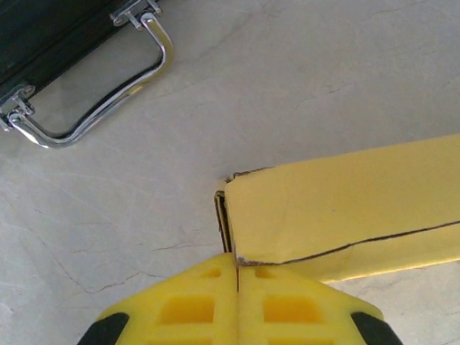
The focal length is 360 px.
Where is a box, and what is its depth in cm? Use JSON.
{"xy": [442, 199], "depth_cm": 9.0}
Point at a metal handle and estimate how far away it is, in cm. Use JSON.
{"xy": [19, 118], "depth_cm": 20.4}
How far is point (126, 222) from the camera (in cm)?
22.7
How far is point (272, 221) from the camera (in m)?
0.09
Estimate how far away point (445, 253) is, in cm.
8.8
